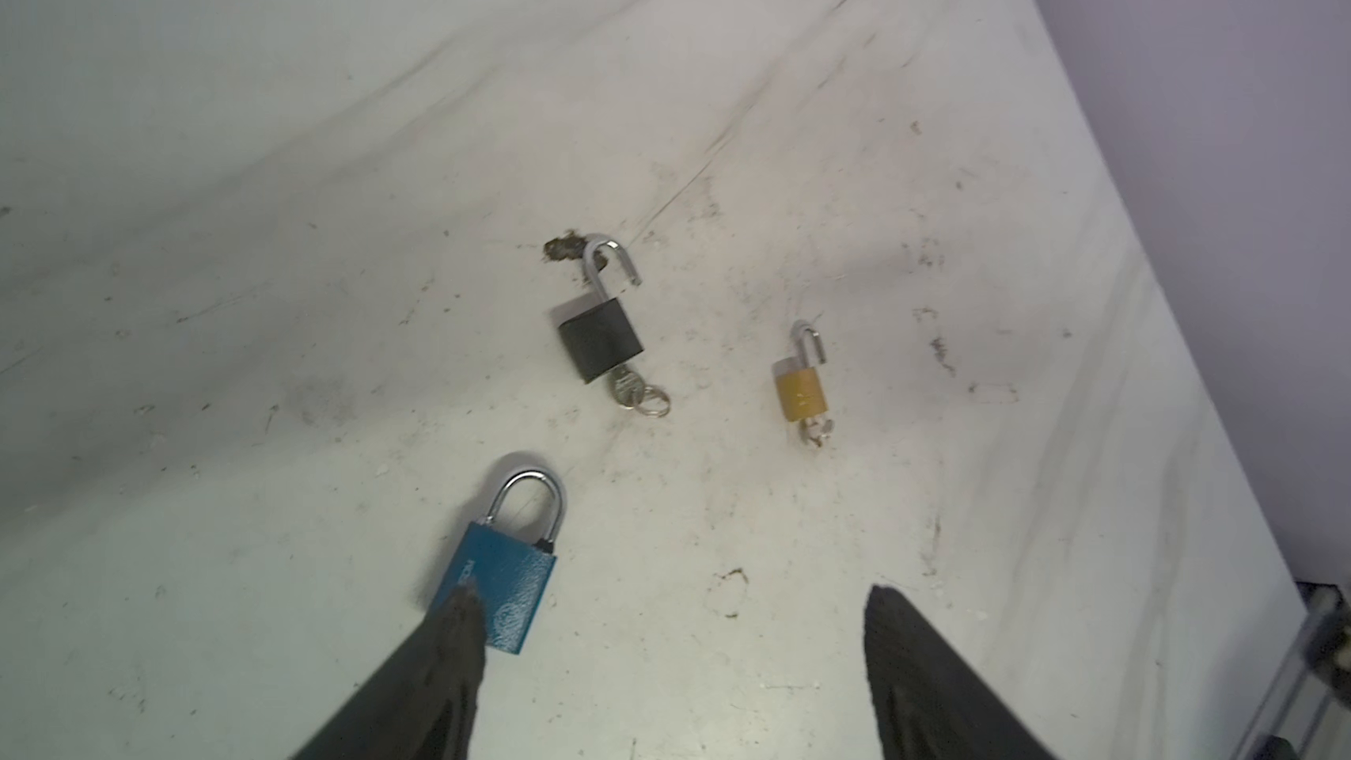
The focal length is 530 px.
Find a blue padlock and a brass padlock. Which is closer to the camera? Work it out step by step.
Blue padlock: at (508, 565), depth: about 20.5 cm
Brass padlock: at (803, 404), depth: about 29.1 cm
Depths: 20.5 < 29.1
Closer: blue padlock
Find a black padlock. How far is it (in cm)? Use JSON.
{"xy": [597, 334], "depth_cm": 24.8}
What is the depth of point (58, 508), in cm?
16.7
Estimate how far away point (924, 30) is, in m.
0.466
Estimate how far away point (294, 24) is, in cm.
23.7
